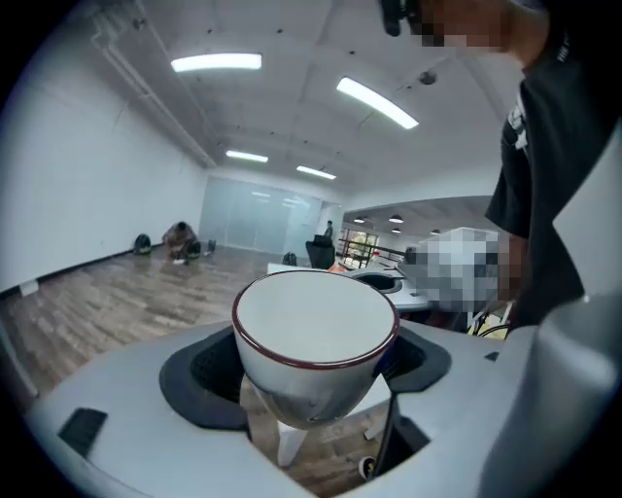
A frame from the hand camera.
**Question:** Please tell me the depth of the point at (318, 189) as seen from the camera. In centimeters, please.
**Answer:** About 556.8 centimeters.

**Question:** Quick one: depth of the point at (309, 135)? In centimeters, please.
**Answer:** Maybe 367.6 centimeters.

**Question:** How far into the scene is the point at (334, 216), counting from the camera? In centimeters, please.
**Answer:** 586.2 centimeters from the camera.

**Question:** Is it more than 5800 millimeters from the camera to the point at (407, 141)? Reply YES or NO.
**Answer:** NO

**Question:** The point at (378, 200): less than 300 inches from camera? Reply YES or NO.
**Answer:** YES

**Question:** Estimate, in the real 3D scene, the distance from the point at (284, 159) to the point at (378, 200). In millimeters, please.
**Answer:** The distance is about 3825 millimeters.

